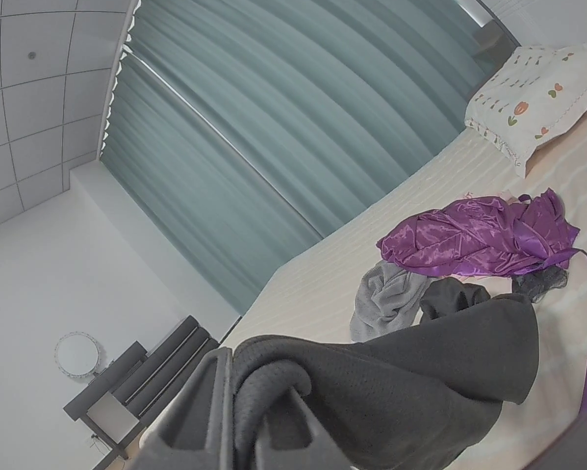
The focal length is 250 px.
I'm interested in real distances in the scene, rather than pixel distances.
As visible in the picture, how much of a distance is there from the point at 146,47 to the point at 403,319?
2.59 meters

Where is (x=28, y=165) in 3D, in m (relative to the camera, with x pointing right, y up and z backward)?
(-2.698, 0.714, -1.649)

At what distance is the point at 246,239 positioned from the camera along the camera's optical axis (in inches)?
92.89

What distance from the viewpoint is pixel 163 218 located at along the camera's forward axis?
270.6 centimetres

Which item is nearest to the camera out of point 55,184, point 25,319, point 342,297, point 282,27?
point 342,297

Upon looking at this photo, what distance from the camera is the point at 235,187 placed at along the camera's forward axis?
6.884 ft

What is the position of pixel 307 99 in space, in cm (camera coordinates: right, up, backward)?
(11.8, 86.1, -153.5)

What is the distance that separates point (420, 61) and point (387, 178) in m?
0.72

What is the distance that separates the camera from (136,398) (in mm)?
1867

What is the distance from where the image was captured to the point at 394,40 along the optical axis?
119.3 centimetres

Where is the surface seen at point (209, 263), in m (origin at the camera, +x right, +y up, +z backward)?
(-0.936, -0.328, -2.758)

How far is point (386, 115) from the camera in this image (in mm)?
1430

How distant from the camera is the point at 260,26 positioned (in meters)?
1.35

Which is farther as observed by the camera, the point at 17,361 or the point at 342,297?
the point at 17,361

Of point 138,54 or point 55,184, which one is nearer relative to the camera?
point 138,54

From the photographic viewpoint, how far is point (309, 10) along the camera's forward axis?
3.995ft

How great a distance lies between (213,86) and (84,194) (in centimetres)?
219.7

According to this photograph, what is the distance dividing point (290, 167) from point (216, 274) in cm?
161.0

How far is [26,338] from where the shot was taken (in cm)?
158.5

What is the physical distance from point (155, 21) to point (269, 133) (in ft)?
4.63

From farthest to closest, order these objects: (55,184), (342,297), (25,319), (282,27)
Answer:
(55,184)
(25,319)
(282,27)
(342,297)

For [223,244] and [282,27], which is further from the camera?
[223,244]

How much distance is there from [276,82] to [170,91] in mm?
996
